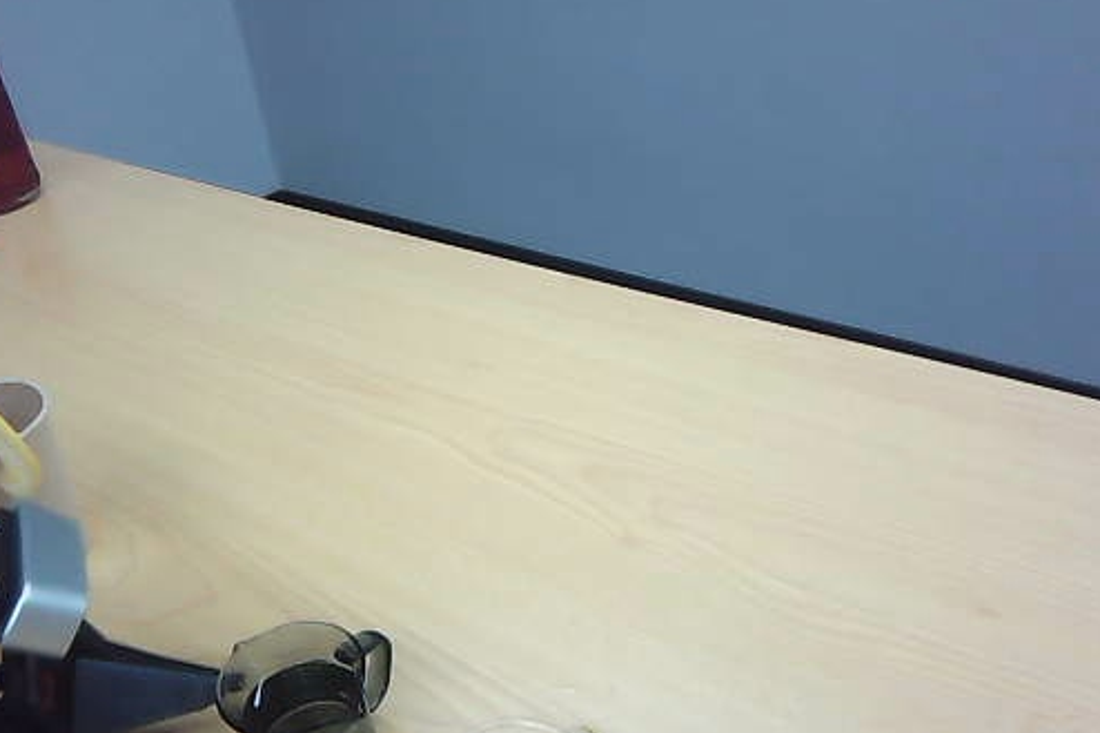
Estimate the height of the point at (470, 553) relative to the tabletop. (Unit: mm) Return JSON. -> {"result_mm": 0}
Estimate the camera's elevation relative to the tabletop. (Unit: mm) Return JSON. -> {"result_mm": 358}
